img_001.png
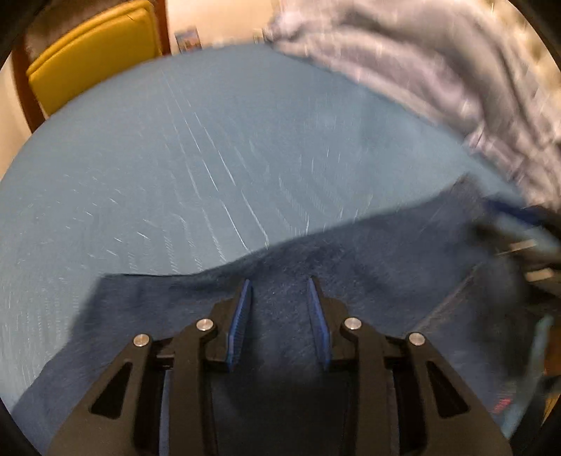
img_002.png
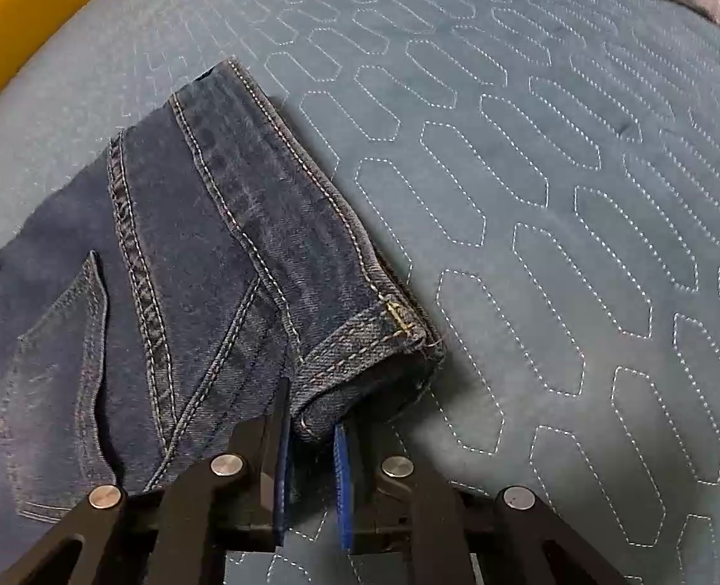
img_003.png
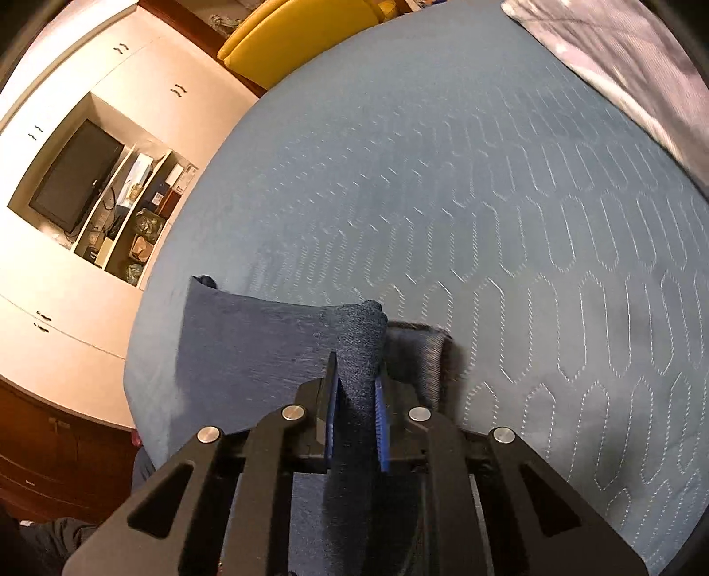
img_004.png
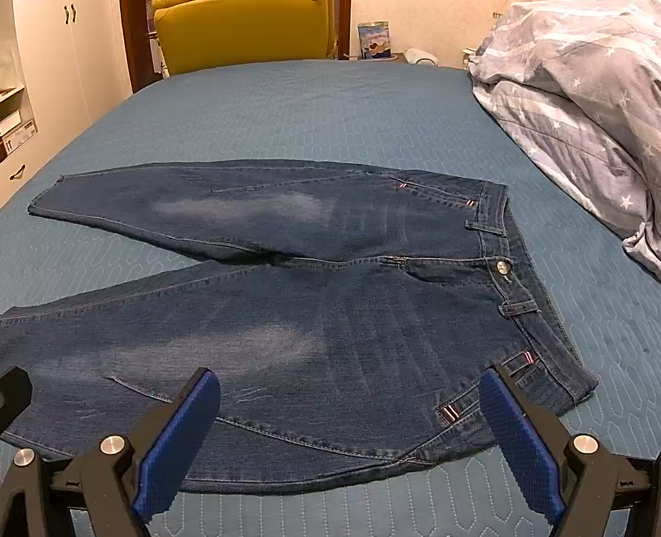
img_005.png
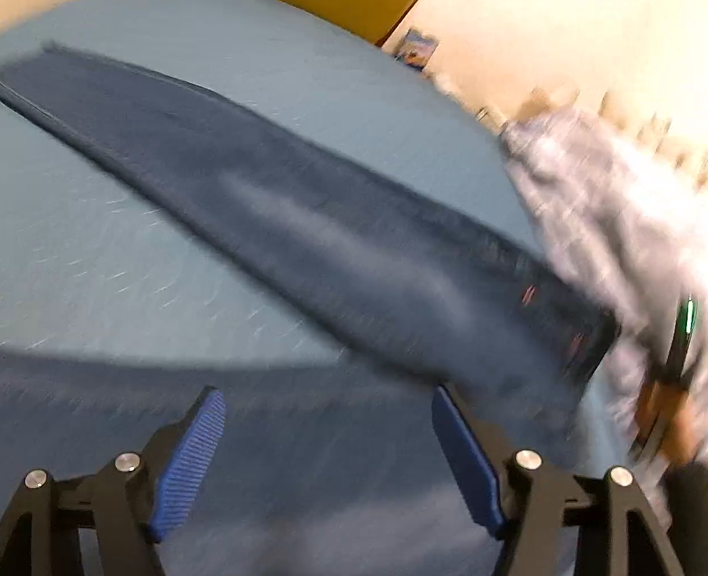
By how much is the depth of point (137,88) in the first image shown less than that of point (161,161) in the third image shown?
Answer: 1080 millimetres.
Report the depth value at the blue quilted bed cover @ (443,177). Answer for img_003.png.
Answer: Approximately 223 millimetres.
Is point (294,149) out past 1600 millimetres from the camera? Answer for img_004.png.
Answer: No.
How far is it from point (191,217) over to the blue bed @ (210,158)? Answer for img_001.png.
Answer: Approximately 76 millimetres.
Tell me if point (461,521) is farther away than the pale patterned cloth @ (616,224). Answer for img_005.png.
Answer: No.
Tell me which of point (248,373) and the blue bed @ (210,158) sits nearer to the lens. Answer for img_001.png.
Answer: Point (248,373).
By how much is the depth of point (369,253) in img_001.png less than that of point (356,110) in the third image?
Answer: 260 millimetres.
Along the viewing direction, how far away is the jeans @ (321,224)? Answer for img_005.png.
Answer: Approximately 348 millimetres.
